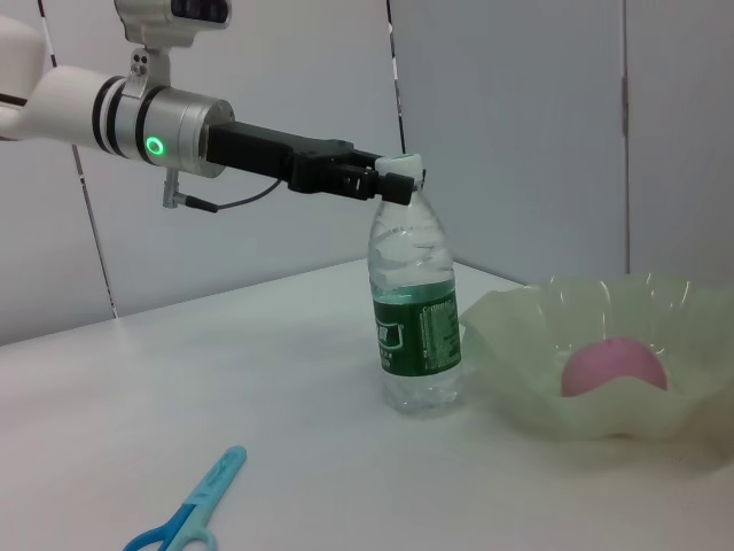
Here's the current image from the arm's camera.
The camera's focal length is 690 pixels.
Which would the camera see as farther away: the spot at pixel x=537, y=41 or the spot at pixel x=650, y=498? The spot at pixel x=537, y=41
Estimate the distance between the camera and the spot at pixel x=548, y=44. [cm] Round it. Approximately 64 centimetres
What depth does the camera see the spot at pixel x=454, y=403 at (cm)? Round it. Approximately 51 centimetres
